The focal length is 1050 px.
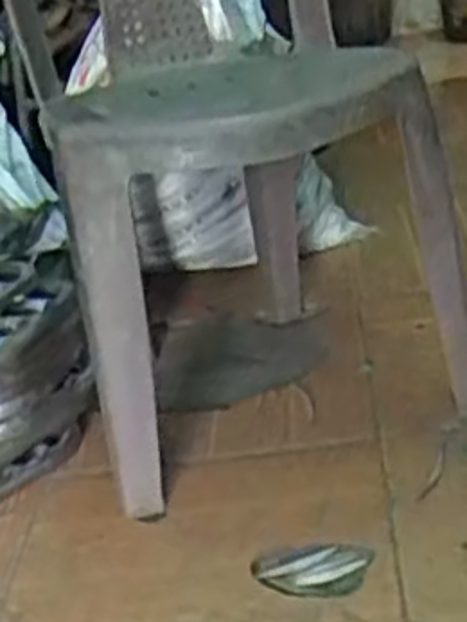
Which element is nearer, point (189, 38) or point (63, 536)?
point (63, 536)

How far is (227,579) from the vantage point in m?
1.078

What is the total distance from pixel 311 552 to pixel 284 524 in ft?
0.187

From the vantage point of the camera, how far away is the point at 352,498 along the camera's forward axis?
1173mm

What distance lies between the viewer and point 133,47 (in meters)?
1.369

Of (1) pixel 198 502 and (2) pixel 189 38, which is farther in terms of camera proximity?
(2) pixel 189 38

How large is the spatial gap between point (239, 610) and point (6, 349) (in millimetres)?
395

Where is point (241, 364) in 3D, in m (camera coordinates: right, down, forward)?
(0.013, 0.080, 1.568)

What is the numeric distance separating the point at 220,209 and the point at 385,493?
0.640 m

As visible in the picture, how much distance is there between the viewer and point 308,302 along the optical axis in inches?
64.67

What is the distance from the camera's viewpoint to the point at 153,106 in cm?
127.6

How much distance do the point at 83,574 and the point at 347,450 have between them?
34.6 cm

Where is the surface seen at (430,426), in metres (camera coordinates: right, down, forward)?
(0.242, 0.143, 1.280)

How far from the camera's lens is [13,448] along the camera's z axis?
1278 mm

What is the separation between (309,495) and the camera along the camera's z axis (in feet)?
3.916

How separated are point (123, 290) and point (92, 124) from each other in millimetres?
259

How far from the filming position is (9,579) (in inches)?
44.16

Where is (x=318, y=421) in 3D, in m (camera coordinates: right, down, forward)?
(0.107, 0.139, 1.314)

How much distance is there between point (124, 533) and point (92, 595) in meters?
0.114

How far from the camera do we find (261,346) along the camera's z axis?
1609 mm
